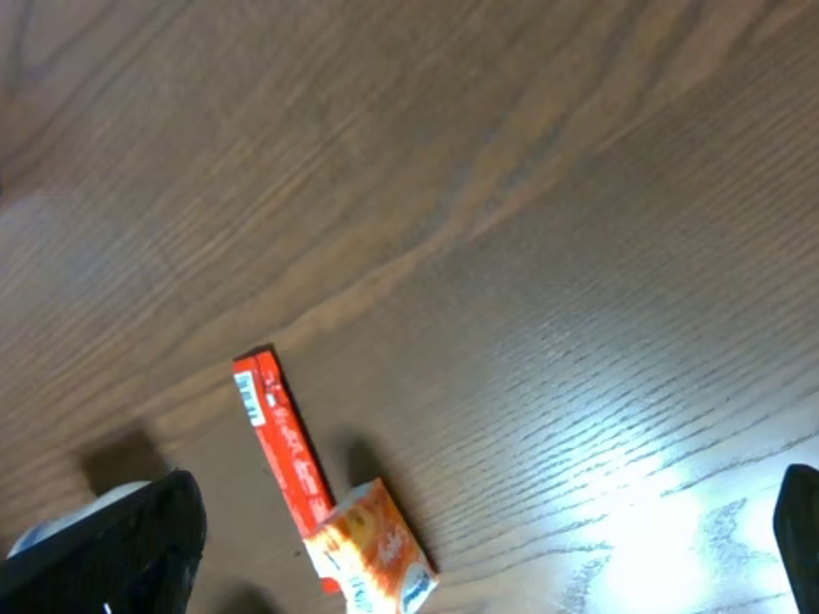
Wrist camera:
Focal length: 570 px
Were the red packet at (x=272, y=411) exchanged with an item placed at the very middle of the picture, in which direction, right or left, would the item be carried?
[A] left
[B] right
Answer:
A
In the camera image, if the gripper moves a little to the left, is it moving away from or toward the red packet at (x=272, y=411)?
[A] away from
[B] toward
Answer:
B
